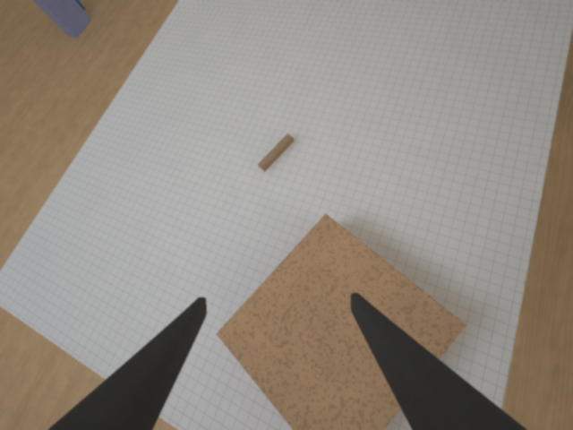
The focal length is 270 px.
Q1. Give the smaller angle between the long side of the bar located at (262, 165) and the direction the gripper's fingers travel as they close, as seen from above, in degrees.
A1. 45

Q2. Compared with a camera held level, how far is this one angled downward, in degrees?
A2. 68

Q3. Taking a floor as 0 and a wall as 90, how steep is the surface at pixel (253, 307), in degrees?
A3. 0

